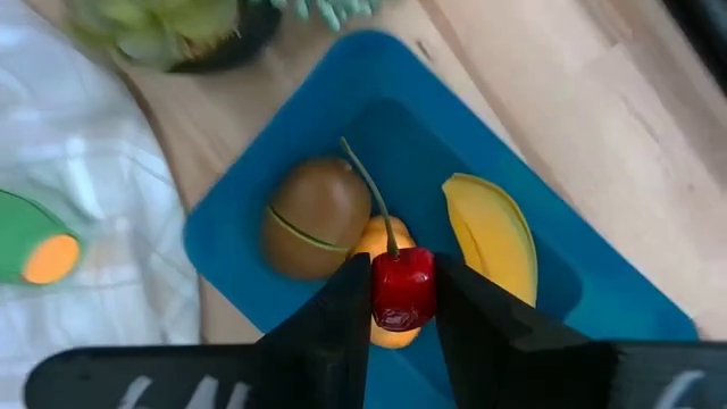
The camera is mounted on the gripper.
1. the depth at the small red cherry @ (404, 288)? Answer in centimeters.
9.3 cm
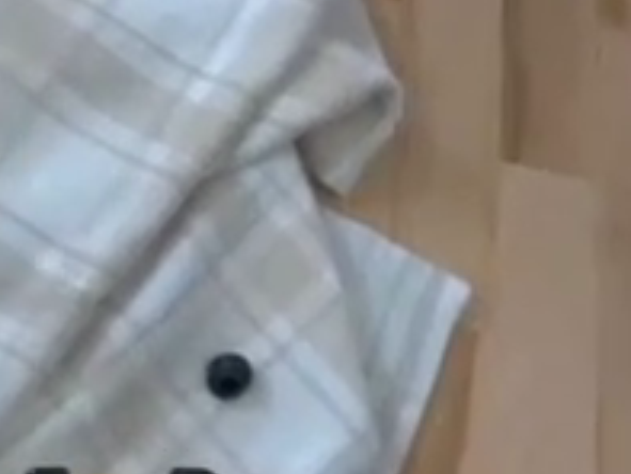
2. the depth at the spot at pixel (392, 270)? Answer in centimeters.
39.3 cm
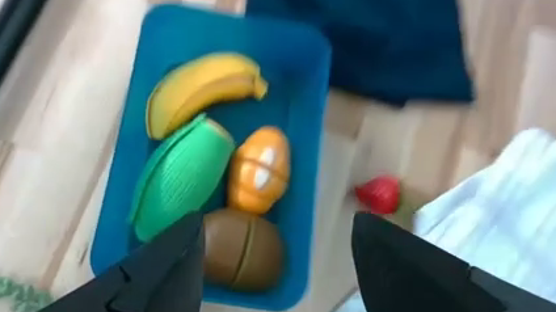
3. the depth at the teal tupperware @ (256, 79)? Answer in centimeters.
33.0 cm
